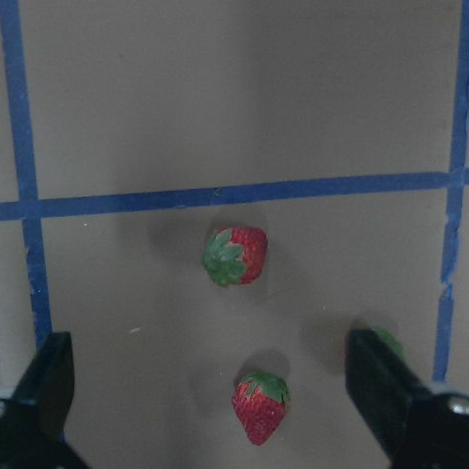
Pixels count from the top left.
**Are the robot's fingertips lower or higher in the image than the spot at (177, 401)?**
The robot's fingertips are higher in the image.

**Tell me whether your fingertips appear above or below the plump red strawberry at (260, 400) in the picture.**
In the picture, the fingertips are above the plump red strawberry at (260, 400).

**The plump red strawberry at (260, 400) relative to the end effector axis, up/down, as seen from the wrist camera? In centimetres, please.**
6.9 cm down in the tool frame.

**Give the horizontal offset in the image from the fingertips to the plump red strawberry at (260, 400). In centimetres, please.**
Around 3.3 cm right.

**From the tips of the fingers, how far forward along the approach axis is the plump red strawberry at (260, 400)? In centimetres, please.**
7.7 cm forward.

